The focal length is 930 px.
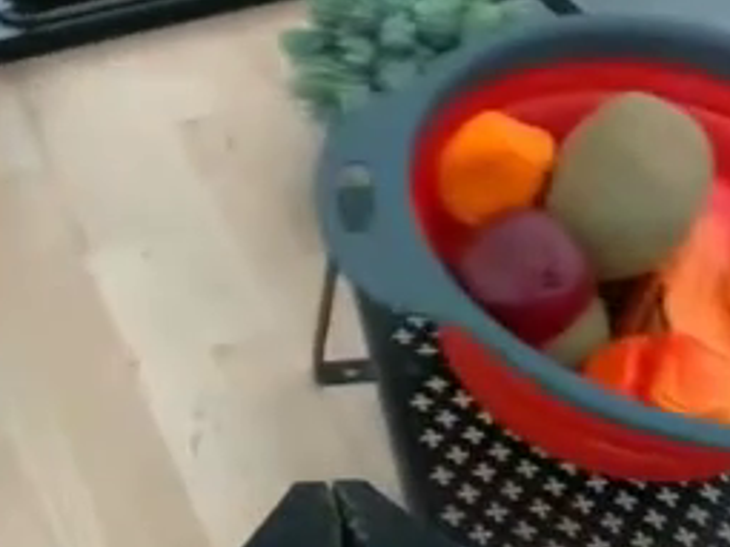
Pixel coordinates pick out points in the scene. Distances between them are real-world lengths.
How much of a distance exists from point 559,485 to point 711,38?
186 mm

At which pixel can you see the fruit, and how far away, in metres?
[631,178], 0.320 metres

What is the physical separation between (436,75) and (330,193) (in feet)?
0.24

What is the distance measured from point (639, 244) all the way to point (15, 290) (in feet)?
1.22

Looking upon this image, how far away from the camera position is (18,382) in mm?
496

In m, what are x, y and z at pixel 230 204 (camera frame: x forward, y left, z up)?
(0.612, 0.091, 0.045)

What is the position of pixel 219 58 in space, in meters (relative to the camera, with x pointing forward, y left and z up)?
(0.717, 0.114, 0.164)

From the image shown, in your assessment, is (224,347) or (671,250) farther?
(224,347)

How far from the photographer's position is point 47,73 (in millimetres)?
681

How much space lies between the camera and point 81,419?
486 millimetres

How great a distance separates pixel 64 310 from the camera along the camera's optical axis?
535mm

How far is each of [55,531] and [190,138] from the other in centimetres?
30.9

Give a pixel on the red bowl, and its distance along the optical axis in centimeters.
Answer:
(362,227), 30.1 centimeters

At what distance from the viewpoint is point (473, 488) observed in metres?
0.33

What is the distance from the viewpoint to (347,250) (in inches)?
11.60

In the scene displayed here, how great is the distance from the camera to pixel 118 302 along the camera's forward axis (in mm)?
544

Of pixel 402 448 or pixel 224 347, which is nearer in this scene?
pixel 402 448

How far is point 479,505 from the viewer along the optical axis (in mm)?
328

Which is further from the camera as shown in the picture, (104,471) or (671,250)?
(104,471)
